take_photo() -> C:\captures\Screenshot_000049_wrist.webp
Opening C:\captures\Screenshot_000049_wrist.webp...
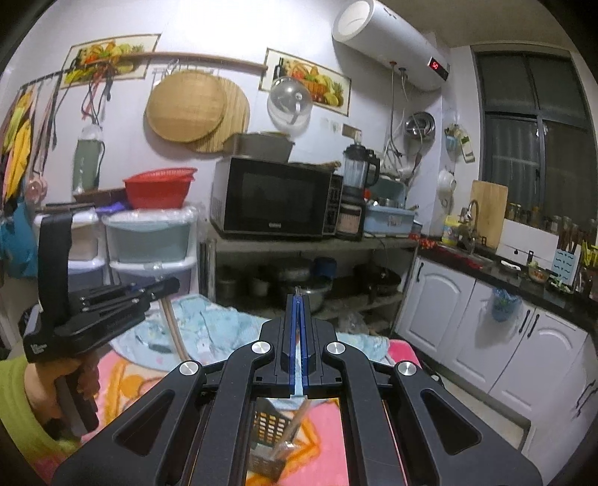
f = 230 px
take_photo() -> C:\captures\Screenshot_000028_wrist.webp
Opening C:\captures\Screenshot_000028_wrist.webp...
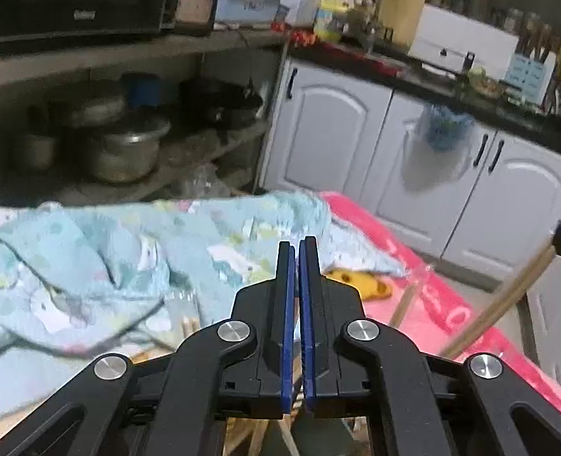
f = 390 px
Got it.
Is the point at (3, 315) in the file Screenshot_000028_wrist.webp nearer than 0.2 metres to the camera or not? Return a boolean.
false
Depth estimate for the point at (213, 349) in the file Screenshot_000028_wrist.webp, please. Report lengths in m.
0.077 metres
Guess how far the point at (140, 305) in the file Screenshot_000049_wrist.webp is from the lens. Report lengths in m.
0.154 metres
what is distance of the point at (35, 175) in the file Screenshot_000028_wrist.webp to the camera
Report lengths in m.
0.803 metres
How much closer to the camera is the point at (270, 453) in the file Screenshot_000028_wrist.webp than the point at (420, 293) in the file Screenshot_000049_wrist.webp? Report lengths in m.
1.006 metres
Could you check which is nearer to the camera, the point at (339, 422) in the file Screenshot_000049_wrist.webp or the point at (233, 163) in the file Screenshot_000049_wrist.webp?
the point at (339, 422) in the file Screenshot_000049_wrist.webp
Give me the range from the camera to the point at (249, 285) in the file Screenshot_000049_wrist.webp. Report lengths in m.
1.105 metres
